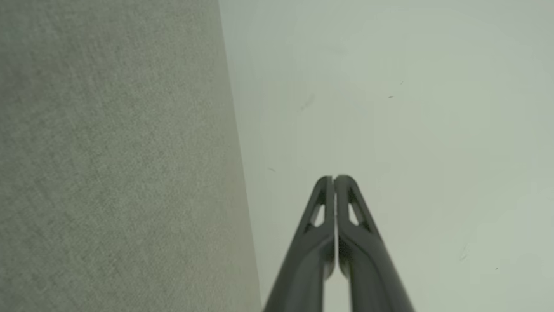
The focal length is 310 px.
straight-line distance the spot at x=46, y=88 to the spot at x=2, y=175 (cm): 3.4
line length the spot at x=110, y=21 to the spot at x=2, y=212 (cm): 9.0
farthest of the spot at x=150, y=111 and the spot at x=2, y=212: spot at x=150, y=111
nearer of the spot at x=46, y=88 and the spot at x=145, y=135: spot at x=46, y=88
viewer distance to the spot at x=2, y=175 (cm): 11.5
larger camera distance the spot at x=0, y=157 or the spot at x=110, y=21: spot at x=110, y=21
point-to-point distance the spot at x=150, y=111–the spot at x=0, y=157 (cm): 8.0
